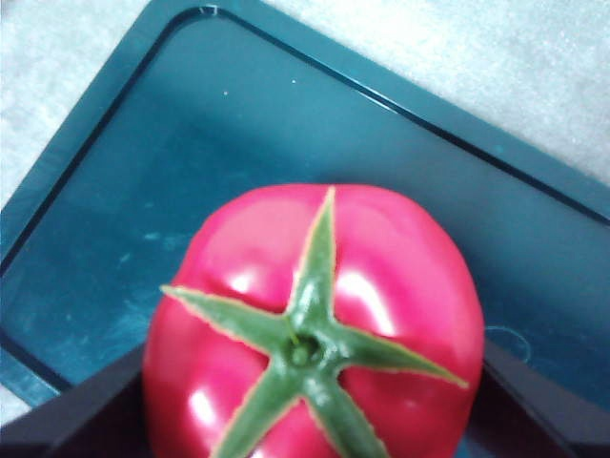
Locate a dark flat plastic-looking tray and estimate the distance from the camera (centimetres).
(142,181), 15.1 centimeters

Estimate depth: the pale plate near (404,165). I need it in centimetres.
Not found

